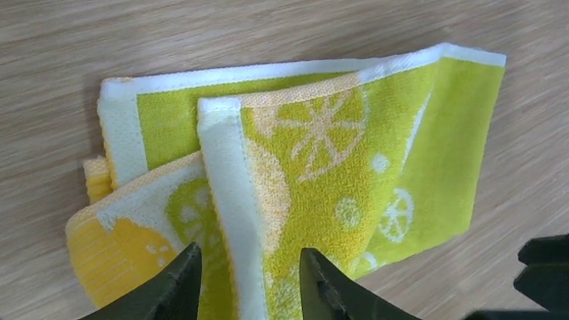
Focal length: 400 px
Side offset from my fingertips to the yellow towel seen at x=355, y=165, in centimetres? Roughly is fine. Right 5cm
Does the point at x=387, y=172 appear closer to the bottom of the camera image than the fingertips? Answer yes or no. No
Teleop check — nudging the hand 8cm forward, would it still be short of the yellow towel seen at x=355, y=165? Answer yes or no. No
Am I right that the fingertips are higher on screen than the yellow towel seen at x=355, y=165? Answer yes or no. No
